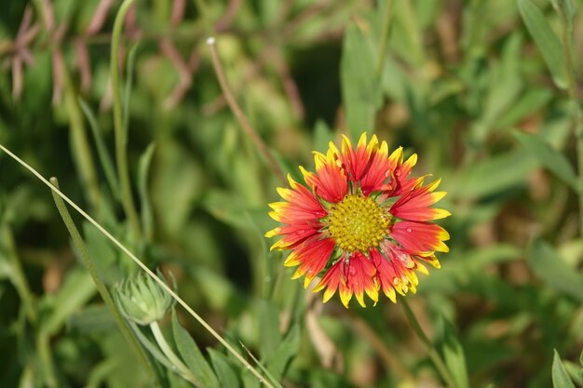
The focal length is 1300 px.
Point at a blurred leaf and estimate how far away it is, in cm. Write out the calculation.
Pixel: (359, 79)
Endpoints: (358, 139), (359, 20)
Span in the image = sqrt((359 - 358)**2 + (139 - 20)**2) = 119 px
Actual span ~ 4.6 cm
Depth = focal length * actual span / span in the image = 1300 * 4.6 / 119 = 50.3 cm
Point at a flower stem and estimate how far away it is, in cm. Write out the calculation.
Pixel: (240, 113)
Endpoints: (207, 40), (283, 183)
Span in the image = sqrt((283 - 207)**2 + (183 - 40)**2) = 162 px
Actual span ~ 5.9 cm
Depth = focal length * actual span / span in the image = 1300 * 5.9 / 162 = 47.3 cm
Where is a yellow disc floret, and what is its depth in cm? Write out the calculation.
Pixel: (358, 223)
Endpoints: (326, 221), (387, 224)
Span in the image = sqrt((387 - 326)**2 + (224 - 221)**2) = 61 px
Actual span ~ 2.0 cm
Depth = focal length * actual span / span in the image = 1300 * 2.0 / 61 = 42.6 cm
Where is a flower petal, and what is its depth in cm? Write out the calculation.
Pixel: (419, 204)
Endpoints: (389, 210), (444, 195)
Span in the image = sqrt((444 - 389)**2 + (210 - 195)**2) = 57 px
Actual span ~ 1.8 cm
Depth = focal length * actual span / span in the image = 1300 * 1.8 / 57 = 41.1 cm
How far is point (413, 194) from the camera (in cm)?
41.0
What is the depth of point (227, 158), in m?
0.594
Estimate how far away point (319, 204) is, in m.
0.417
